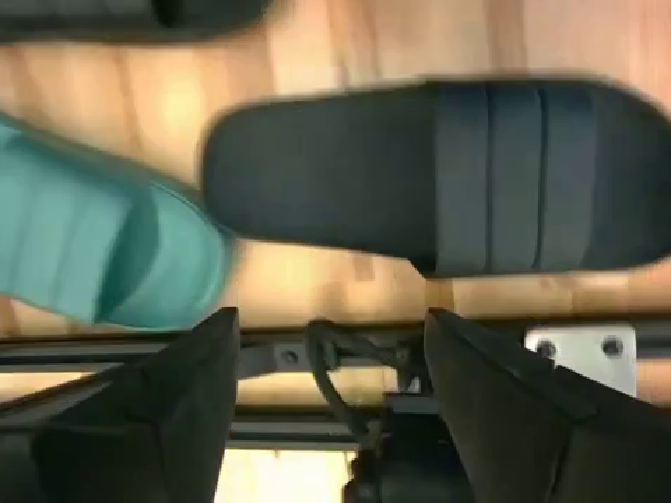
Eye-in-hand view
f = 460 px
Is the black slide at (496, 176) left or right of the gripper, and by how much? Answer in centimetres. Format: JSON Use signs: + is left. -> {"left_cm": -6.9}
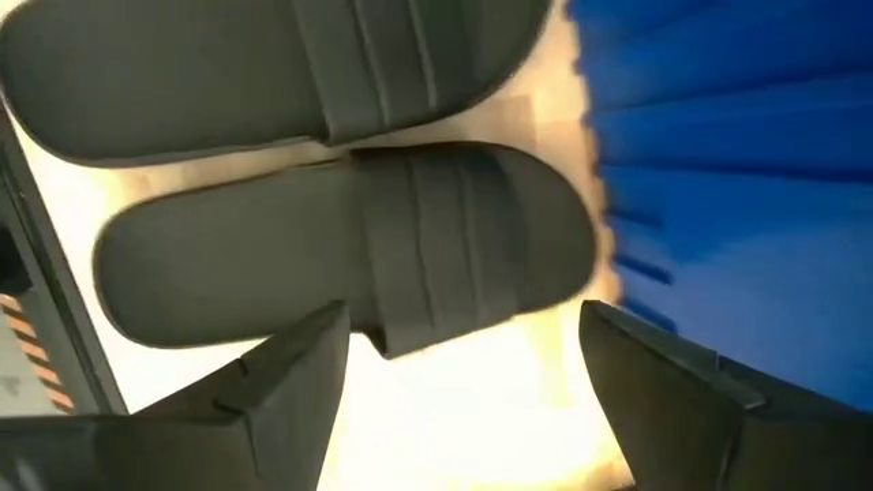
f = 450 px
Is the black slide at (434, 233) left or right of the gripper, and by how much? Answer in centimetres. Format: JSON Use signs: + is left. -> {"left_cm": 1.1}
